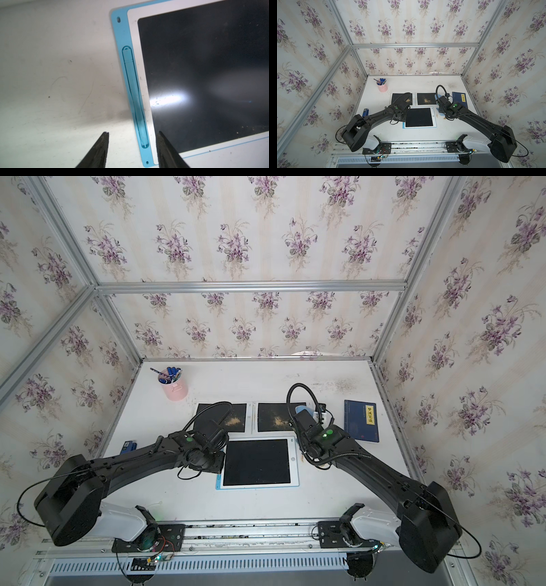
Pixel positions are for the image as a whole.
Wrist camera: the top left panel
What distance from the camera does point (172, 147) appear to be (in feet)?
0.23

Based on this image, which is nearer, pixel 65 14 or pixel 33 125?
pixel 65 14

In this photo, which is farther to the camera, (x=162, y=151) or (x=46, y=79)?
(x=46, y=79)

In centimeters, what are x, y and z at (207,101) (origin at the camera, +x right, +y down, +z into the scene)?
(9.7, 2.3, 12.2)

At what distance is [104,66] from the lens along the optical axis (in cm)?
10.5

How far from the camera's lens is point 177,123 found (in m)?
0.13

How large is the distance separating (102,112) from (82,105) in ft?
0.08

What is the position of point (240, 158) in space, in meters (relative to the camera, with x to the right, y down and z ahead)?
(0.172, 0.113, 0.150)

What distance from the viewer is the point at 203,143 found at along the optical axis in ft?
0.45

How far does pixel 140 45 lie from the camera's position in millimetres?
102

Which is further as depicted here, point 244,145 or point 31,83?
point 244,145

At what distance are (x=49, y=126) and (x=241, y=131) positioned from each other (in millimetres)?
264

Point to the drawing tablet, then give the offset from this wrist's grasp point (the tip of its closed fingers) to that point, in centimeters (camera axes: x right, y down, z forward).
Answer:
(203, 73), offset (8.4, -6.2, 1.7)

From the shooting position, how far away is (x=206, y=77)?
114 millimetres

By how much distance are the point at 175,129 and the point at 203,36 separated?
0.364ft

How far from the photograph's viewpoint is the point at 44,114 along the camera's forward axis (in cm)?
11.3

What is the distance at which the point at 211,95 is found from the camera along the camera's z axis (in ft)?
0.39

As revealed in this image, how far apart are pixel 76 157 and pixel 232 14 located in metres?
0.25
